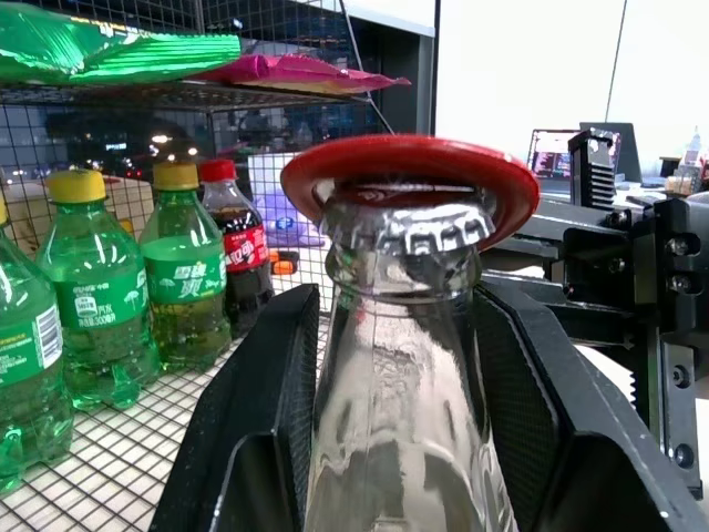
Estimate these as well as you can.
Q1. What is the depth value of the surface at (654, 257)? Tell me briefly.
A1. 4.7in.

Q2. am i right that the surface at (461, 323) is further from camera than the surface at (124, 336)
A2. No.

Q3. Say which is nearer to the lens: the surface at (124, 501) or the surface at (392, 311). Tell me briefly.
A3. The surface at (392, 311) is closer.

